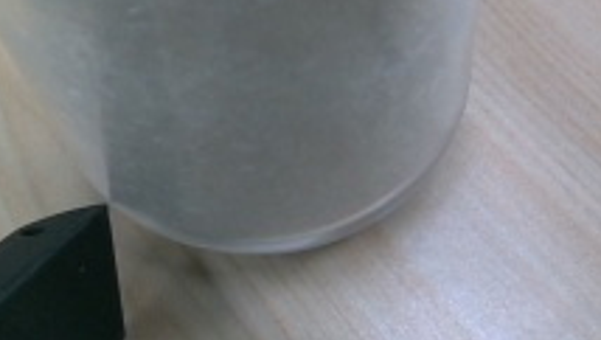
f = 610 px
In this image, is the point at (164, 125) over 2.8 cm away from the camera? yes
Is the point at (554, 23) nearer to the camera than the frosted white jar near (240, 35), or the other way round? The frosted white jar near (240, 35) is closer to the camera.
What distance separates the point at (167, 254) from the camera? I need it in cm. It's 9.4 cm away.
